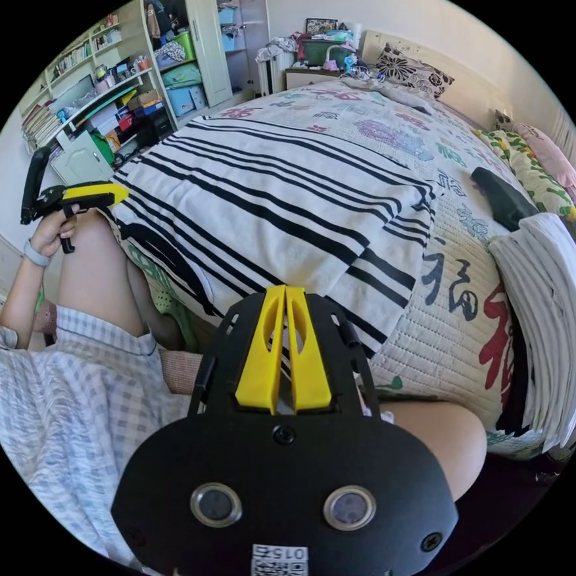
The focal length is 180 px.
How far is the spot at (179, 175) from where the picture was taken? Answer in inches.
roughly 8.9in
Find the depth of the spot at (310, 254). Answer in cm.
roughly 16.8cm
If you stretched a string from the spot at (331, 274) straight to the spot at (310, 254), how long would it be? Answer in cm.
roughly 2.7cm
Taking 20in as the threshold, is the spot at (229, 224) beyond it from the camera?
no
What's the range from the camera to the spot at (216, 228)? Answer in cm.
roughly 18.9cm
